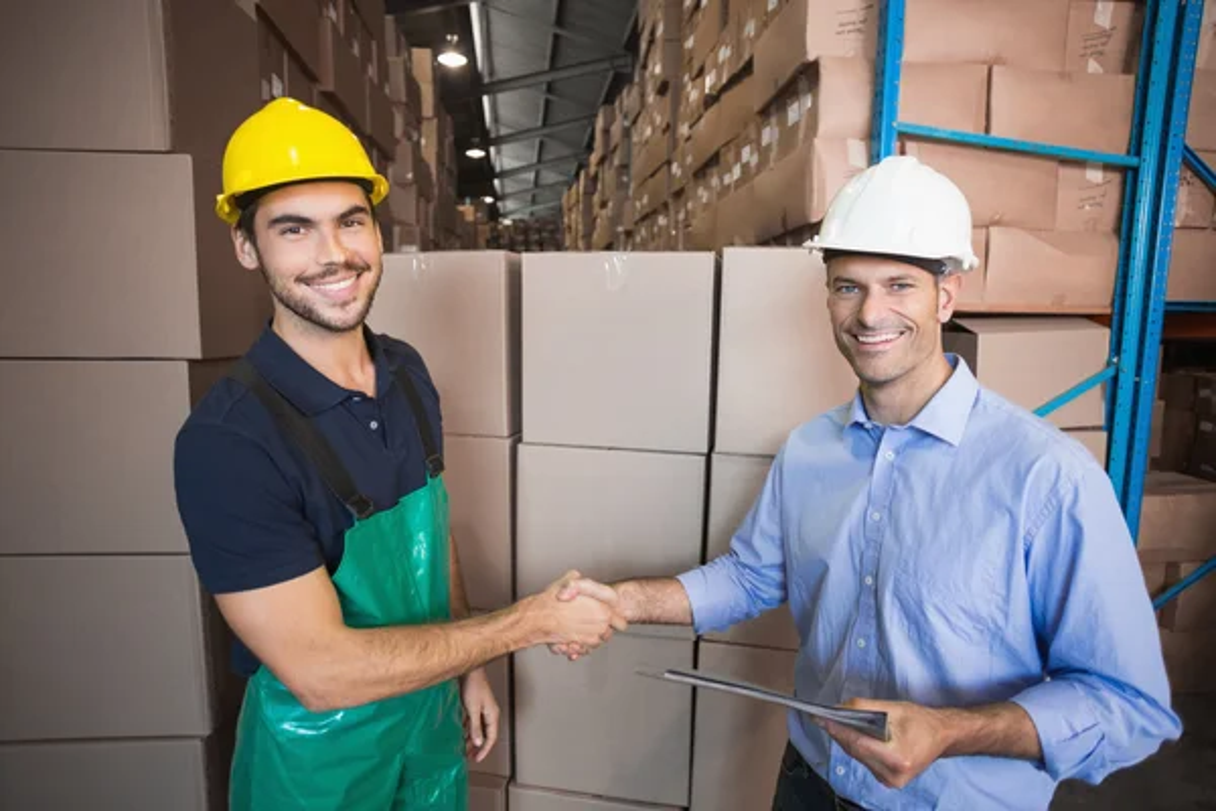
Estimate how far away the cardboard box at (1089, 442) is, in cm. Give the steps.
Endpoints: (1065, 431), (1104, 466)
True size ≈ 20.3 cm
Size in pixels = √((1104 - 1065)² + (466 - 431)²) = 52 px
Focal length ≈ 700 px
Distance from the camera = focal length · true size / size in pixels = 700 · 20.3 / 52 = 273.3 cm
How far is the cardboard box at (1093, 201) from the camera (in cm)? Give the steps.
Endpoints: (1056, 196), (1123, 196)
True size ≈ 24.7 cm
Size in pixels = 1123 - 1056 = 67 px
Distance from the camera = focal length · true size / size in pixels = 700 · 24.7 / 67 = 258.1 cm
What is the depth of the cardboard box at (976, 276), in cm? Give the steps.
Endpoints: (978, 226), (968, 311)
True size ≈ 30.0 cm
Size in pixels = √((978 - 968)² + (311 - 226)²) = 86 px
Distance from the camera = focal length · true size / size in pixels = 700 · 30.0 / 86 = 244.2 cm
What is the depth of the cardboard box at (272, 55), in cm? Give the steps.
Endpoints: (263, 20), (267, 101)
True size ≈ 30.4 cm
Size in pixels = √((267 - 263)² + (101 - 20)²) = 81 px
Distance from the camera = focal length · true size / size in pixels = 700 · 30.4 / 81 = 262.7 cm
